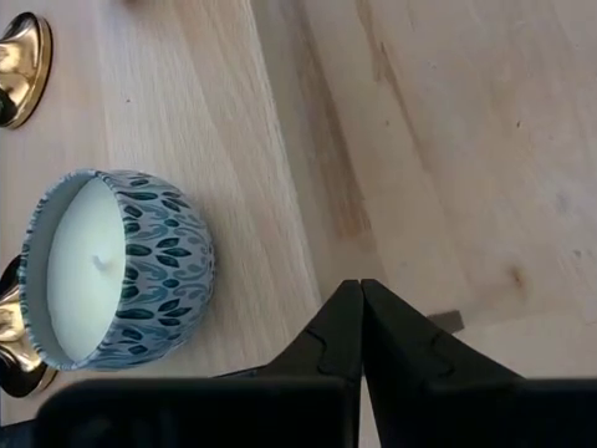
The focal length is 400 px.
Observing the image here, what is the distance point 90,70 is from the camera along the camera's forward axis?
0.647ft

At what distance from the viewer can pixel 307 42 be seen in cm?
31.6

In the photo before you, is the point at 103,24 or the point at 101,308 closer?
the point at 101,308

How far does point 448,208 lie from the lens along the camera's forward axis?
23.8 cm

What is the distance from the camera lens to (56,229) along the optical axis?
0.425ft

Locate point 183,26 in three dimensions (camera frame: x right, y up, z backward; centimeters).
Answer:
(-4.5, 7.7, -15.9)

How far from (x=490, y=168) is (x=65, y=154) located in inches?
8.91

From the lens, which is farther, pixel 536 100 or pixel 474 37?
pixel 474 37

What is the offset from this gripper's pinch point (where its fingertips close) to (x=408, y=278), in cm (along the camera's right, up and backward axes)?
(5.2, -1.5, -13.8)

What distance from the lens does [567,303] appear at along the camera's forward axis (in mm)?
198

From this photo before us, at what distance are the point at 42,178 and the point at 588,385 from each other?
9.34 inches

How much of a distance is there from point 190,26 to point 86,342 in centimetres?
11.8

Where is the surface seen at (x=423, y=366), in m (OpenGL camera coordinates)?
(0.019, -0.022, -0.060)

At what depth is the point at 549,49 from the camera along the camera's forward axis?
21.6 centimetres

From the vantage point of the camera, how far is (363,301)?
88mm

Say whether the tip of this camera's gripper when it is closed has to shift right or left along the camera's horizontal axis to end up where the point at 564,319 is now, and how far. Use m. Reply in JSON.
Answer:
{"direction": "right", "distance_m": 0.121}

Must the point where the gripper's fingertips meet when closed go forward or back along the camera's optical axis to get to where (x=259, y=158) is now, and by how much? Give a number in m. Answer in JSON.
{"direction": "forward", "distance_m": 0.021}

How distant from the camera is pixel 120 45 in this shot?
0.18m

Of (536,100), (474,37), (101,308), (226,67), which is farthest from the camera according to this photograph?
(474,37)

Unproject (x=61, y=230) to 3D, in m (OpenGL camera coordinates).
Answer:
(-0.074, -0.002, -0.128)

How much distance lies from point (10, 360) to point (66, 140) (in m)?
0.10

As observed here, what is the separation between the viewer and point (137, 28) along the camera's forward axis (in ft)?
0.58

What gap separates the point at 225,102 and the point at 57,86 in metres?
0.13

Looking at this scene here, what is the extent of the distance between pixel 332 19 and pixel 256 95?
0.688 ft

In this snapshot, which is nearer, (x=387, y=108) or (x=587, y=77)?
(x=587, y=77)

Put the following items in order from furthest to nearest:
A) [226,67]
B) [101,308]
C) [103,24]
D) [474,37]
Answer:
[474,37] > [103,24] > [226,67] > [101,308]

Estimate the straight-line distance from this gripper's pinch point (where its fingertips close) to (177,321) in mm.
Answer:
51
